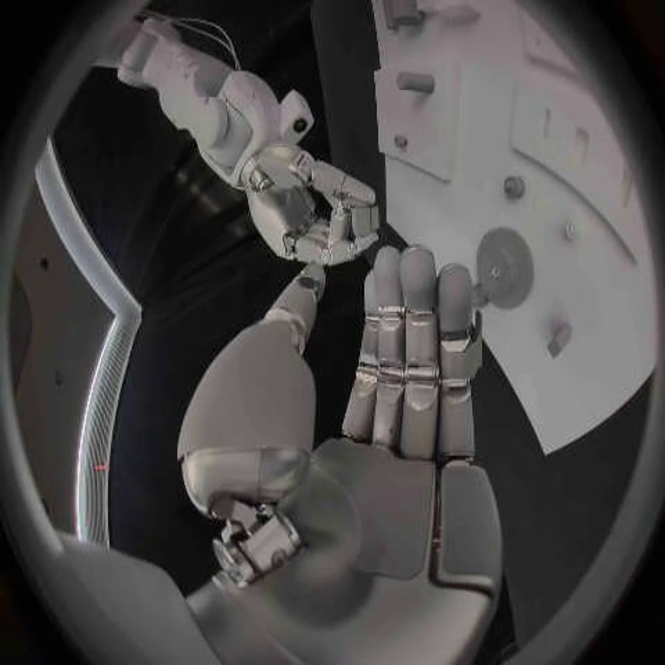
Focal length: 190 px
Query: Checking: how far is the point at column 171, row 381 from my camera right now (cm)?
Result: approximately 85.7cm
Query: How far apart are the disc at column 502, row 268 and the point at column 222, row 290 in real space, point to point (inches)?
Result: approximately 58.7in
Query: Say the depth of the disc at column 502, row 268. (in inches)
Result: approximately 5.0in
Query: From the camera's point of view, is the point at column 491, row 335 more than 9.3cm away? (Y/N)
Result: Y
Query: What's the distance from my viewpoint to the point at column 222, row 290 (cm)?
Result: approximately 123.1cm
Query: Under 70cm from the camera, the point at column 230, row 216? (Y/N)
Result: N
